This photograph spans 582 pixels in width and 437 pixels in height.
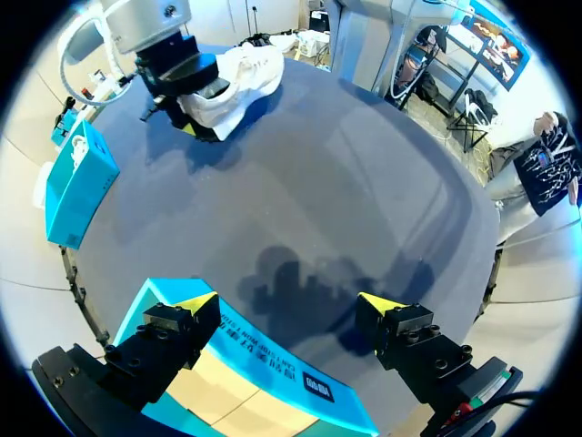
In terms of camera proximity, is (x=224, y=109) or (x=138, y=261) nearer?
(x=224, y=109)

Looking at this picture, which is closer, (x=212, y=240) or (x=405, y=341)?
(x=405, y=341)

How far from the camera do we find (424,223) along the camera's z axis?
333 mm

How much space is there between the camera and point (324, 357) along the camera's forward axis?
0.273 metres

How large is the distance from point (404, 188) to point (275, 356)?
396mm

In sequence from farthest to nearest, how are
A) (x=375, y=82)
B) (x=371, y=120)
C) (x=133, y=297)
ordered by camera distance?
(x=375, y=82) > (x=371, y=120) > (x=133, y=297)

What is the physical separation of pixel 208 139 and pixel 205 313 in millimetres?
323

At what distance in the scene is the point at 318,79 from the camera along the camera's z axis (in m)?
0.443

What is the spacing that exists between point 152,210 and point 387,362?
1.491ft

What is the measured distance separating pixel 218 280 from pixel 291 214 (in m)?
0.174

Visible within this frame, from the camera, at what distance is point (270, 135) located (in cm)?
38.5

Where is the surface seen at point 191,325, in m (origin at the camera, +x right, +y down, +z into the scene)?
(-0.044, 0.046, 0.069)

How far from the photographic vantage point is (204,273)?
0.312 metres

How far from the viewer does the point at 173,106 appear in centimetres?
20.8

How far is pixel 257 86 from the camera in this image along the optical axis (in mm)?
302

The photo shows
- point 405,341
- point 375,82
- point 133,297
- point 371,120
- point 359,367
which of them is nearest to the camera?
point 405,341

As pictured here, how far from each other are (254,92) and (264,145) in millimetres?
116

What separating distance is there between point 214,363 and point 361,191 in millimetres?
431

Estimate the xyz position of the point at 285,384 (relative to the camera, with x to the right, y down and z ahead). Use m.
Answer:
(-0.005, 0.192, 0.168)

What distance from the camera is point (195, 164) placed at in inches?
14.56

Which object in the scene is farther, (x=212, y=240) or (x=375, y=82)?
(x=375, y=82)

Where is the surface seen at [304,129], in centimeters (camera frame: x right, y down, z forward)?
(3.3, -20.5, 38.9)

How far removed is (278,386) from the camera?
158 millimetres
